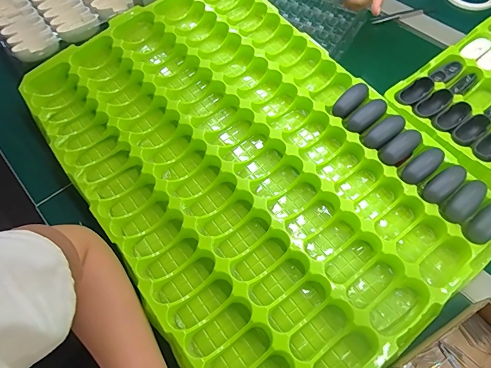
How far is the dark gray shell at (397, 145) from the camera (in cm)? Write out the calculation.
Opposite edges: (383, 162), (419, 133)
Actual size ≈ 5.8 cm
Size in the image = √((419 - 383)² + (162 - 133)²) = 46 px
Focal length ≈ 350 px
Distance from the camera = focal length × actual size / size in the image = 350 × 5.8 / 46 = 44.1 cm
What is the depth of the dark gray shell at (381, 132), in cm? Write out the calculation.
Opposite edges: (365, 146), (401, 117)
Actual size ≈ 5.9 cm
Size in the image = √((401 - 365)² + (146 - 117)²) = 46 px
Distance from the camera = focal length × actual size / size in the image = 350 × 5.9 / 46 = 44.9 cm
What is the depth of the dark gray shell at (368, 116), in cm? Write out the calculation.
Opposite edges: (349, 130), (383, 100)
Actual size ≈ 5.8 cm
Size in the image = √((383 - 349)² + (130 - 100)²) = 45 px
Distance from the camera = focal length × actual size / size in the image = 350 × 5.8 / 45 = 45.1 cm
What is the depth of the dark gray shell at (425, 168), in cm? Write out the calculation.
Opposite edges: (404, 181), (441, 150)
Actual size ≈ 5.8 cm
Size in the image = √((441 - 404)² + (181 - 150)²) = 48 px
Distance from the camera = focal length × actual size / size in the image = 350 × 5.8 / 48 = 42.3 cm
